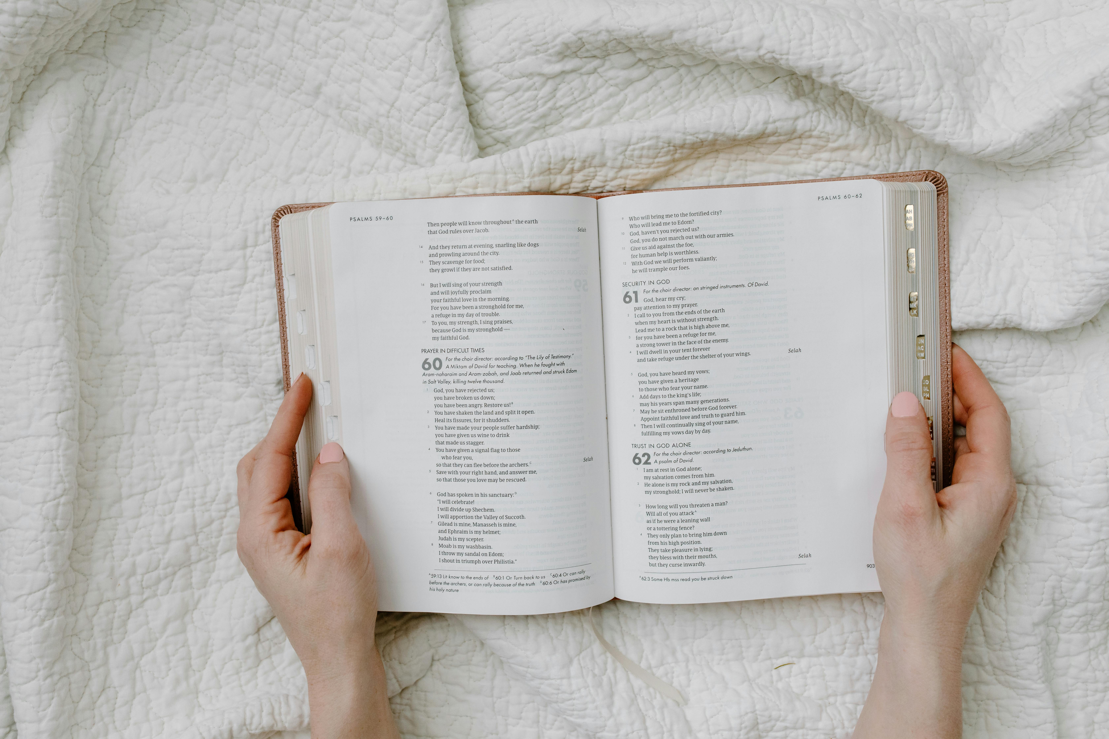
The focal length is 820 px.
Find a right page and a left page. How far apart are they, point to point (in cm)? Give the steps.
Right page: at (744, 389), depth ≈ 43.3 cm
Left page: at (474, 398), depth ≈ 42.8 cm
Offset across the image ≈ 14.2 cm
Depth offset = 43.3 - 42.8 = 0.5 cm
Straight-line distance = √(offset across the image² + depth offset²) = √(14.2² + 0.5²) = 14.2 cm
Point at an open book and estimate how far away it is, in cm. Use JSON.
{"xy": [617, 382], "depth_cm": 43.8}
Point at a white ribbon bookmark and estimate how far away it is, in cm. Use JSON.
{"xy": [638, 669], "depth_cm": 46.3}
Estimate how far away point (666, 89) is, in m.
0.460
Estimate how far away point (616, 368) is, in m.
0.437
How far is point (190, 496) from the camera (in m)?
0.458
